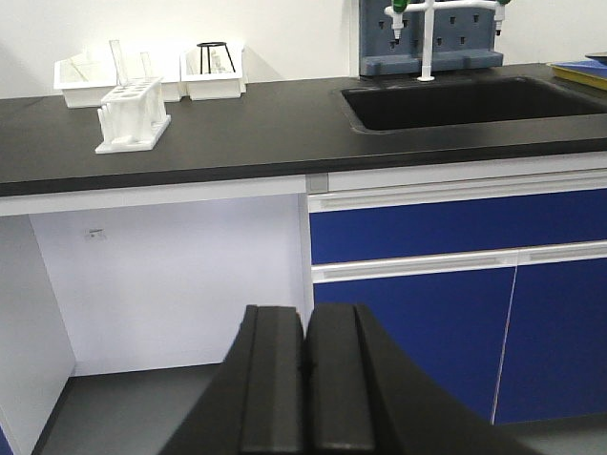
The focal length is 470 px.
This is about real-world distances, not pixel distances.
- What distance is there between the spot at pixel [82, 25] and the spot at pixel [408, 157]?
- approx. 1.1 m
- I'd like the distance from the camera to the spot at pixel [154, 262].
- approx. 1.3 m
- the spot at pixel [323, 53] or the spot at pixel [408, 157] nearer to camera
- the spot at pixel [408, 157]
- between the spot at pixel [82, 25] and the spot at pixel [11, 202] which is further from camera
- the spot at pixel [82, 25]
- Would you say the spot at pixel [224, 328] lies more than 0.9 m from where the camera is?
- yep
